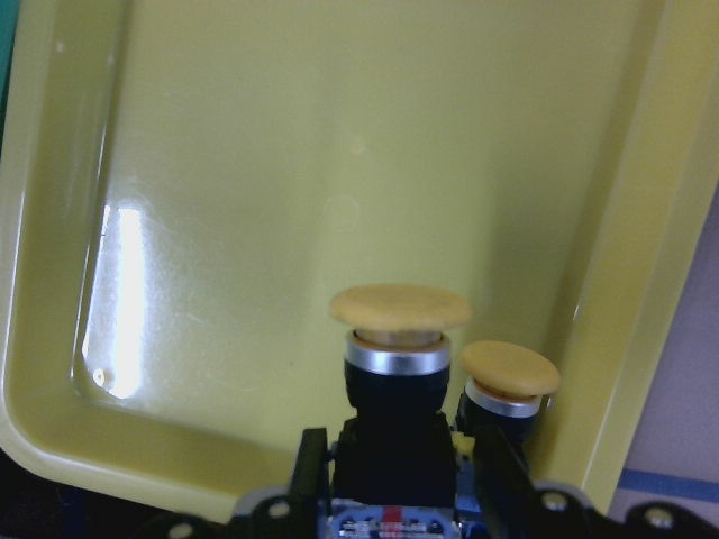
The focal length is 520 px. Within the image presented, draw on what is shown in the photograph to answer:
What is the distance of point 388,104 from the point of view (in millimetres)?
218

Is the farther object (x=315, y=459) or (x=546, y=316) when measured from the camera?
(x=546, y=316)

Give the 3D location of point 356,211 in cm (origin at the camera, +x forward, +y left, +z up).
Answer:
(22.5, 0.2, 2.5)

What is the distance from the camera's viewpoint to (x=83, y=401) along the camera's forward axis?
0.791 feet

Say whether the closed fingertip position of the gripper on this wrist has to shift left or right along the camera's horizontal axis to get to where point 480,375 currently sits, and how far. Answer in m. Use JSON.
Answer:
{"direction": "right", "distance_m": 0.033}

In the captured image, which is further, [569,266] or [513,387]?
[569,266]

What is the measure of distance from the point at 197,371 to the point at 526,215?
0.162 metres

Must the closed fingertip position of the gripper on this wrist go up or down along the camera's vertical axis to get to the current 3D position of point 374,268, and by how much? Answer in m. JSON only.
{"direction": "up", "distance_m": 0.058}

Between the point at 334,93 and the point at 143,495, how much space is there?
0.188 m

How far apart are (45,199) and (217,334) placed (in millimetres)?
89

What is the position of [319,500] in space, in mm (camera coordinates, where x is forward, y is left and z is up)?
(120, 10, -53)

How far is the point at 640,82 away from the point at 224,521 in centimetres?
24.9

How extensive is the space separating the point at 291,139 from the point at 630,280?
148 millimetres

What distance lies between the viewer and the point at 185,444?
23.6 cm

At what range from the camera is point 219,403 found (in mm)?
241

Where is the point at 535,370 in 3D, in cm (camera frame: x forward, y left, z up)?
(19.7, -6.5, -3.8)

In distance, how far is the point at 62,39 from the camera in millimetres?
199

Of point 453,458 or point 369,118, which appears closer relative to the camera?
point 453,458

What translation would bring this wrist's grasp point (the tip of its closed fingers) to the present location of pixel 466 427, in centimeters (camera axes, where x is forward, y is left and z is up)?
(3.9, -2.8, -0.2)

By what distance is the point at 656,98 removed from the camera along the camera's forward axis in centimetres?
20.4

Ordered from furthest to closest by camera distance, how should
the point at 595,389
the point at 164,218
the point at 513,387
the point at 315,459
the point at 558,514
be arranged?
the point at 164,218
the point at 595,389
the point at 513,387
the point at 315,459
the point at 558,514

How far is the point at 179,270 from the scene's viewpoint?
0.233 m

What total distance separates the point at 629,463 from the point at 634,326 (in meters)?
0.078

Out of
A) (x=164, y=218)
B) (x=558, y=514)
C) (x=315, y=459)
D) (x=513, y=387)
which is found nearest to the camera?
(x=558, y=514)

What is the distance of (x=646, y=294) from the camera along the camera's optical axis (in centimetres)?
19.7

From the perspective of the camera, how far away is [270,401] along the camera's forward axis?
23.9 centimetres

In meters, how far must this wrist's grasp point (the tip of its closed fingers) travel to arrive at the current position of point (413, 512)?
0.029
